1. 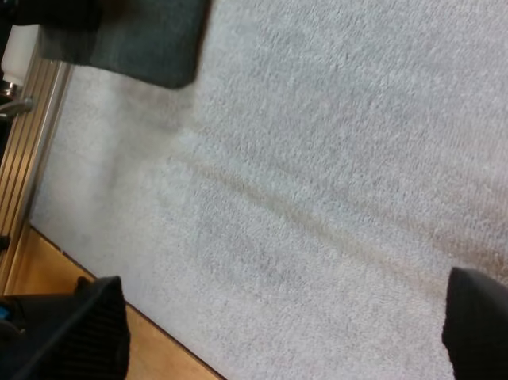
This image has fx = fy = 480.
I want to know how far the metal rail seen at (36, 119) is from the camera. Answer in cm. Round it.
62 cm.
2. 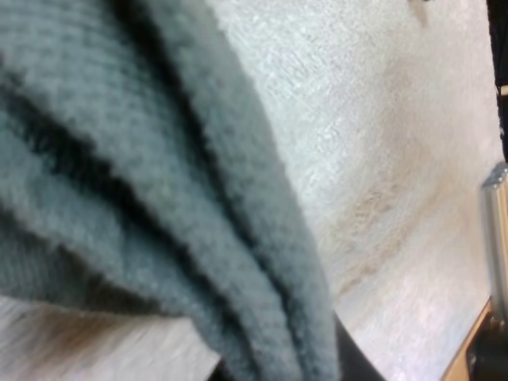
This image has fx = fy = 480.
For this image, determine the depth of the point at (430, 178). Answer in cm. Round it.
39 cm.
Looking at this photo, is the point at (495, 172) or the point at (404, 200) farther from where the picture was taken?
The point at (495, 172).
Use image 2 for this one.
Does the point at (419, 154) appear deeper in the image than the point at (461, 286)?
Nope.
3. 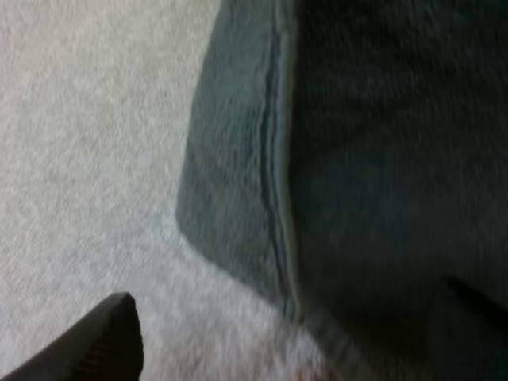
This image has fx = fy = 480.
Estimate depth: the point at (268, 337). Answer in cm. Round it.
23 cm.
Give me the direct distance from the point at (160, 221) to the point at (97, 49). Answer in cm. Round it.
13 cm.
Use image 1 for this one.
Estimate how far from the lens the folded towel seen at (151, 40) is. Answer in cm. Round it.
47 cm.
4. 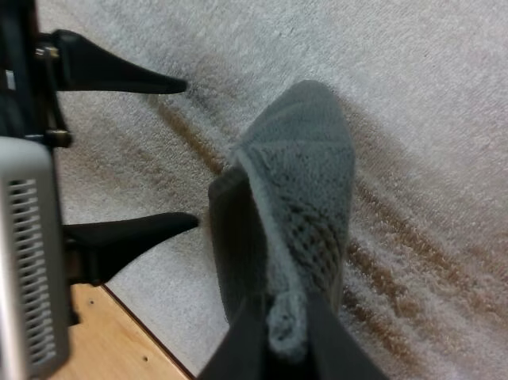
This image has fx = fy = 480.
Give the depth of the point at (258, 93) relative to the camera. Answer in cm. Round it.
43 cm.
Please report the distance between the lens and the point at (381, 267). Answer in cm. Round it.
39 cm.
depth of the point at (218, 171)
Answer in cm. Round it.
42 cm.
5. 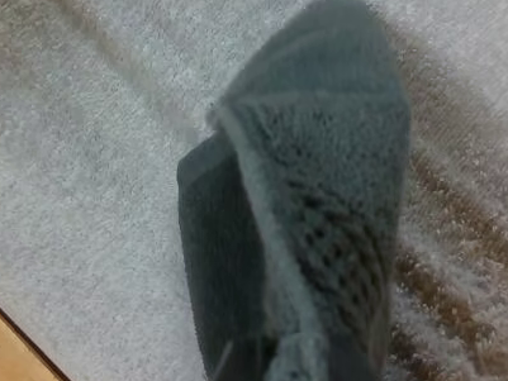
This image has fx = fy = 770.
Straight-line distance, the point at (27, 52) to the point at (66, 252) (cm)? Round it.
12 cm.
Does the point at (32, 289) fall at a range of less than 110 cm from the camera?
Yep.
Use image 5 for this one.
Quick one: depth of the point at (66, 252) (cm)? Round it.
45 cm.
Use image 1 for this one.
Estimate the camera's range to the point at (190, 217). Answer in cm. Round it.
46 cm.
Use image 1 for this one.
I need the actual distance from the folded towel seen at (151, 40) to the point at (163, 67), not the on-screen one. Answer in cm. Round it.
3 cm.
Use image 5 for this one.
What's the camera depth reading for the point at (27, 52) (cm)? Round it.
45 cm.
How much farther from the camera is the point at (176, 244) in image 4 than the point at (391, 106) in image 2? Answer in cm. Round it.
10 cm.
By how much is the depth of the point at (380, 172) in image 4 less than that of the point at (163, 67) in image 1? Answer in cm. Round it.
8 cm.
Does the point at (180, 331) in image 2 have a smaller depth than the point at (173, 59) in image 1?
Yep.
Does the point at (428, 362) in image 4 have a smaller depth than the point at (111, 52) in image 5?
Yep.
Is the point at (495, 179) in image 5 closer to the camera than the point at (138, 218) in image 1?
Yep.
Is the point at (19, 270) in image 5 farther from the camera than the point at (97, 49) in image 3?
Yep.
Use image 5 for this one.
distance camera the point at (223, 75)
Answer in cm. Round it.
43 cm.
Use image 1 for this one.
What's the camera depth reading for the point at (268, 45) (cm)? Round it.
43 cm.
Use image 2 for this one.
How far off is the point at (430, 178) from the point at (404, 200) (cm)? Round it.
5 cm.
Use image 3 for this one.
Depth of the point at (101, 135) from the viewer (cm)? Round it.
29 cm.
